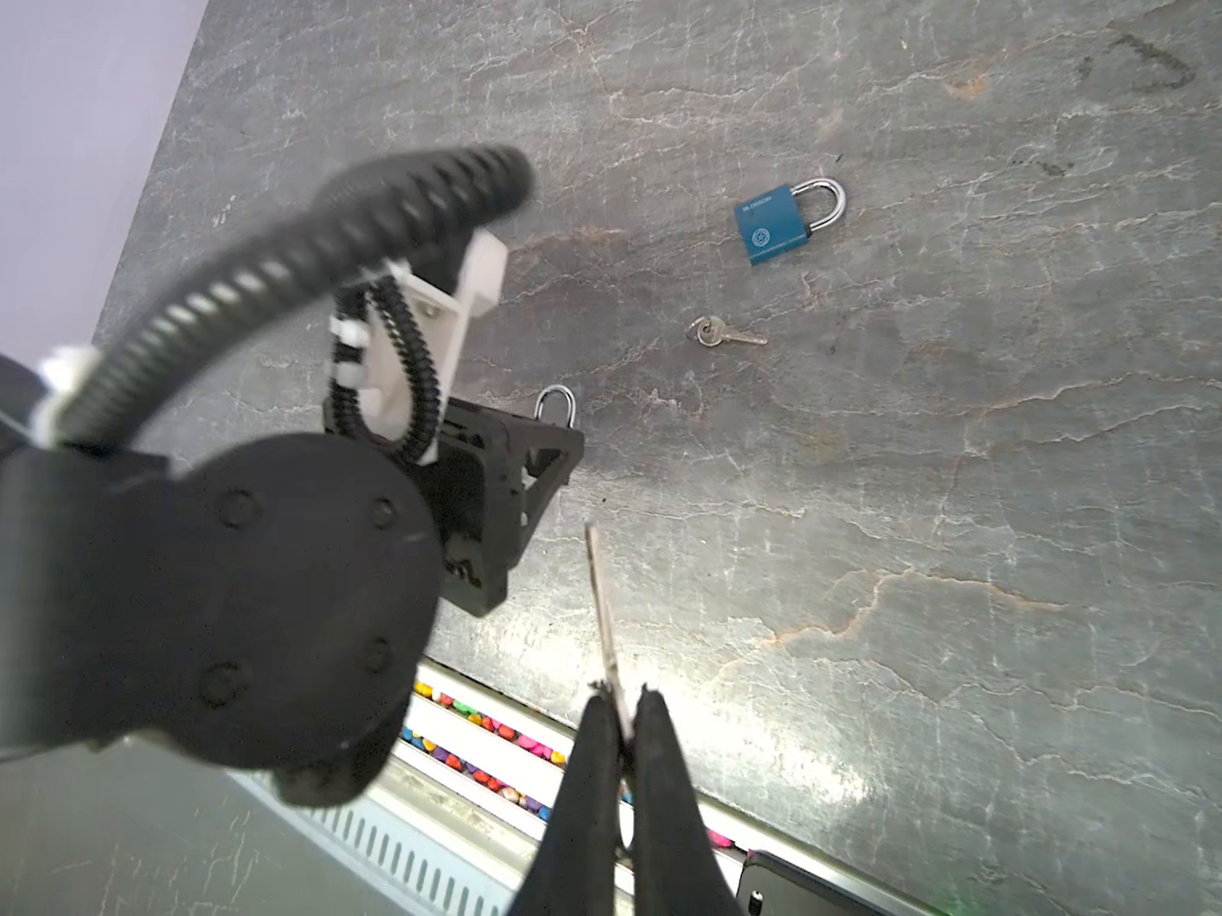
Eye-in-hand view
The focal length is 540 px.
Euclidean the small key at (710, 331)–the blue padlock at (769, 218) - 3 inches
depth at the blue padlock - 13 inches
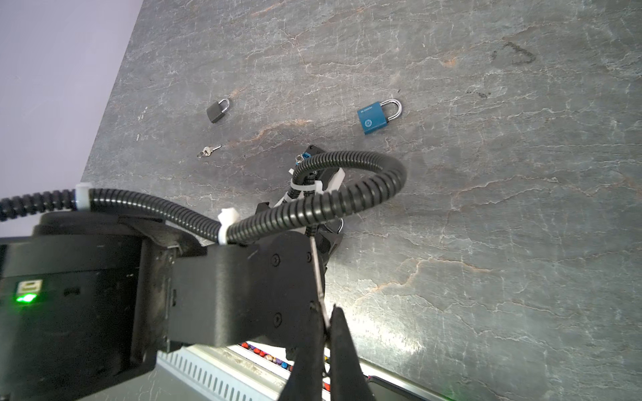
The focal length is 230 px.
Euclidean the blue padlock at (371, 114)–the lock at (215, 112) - 12 inches
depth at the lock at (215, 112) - 17 inches
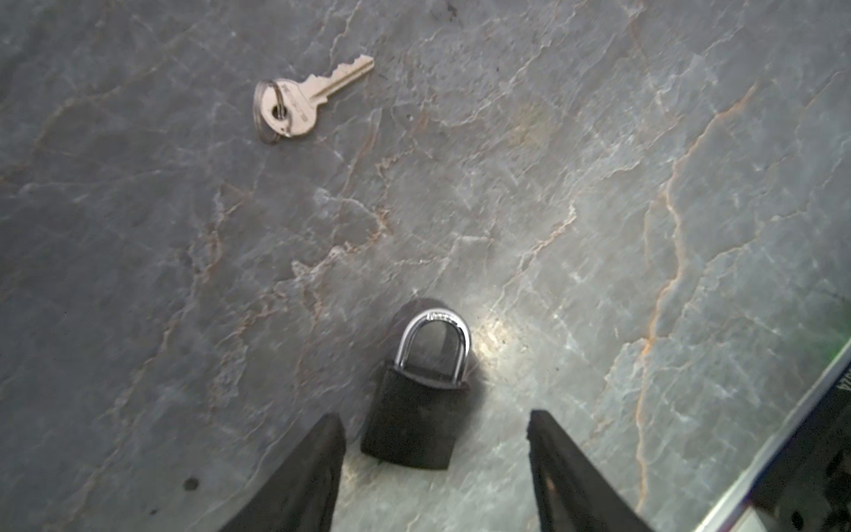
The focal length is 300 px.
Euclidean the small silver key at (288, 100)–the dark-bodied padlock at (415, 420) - 4 inches
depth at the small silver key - 4 inches
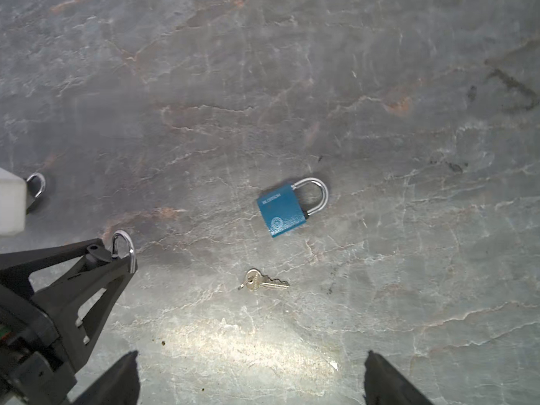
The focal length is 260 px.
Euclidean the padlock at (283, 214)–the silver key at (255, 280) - 3 inches
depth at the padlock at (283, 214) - 9 inches
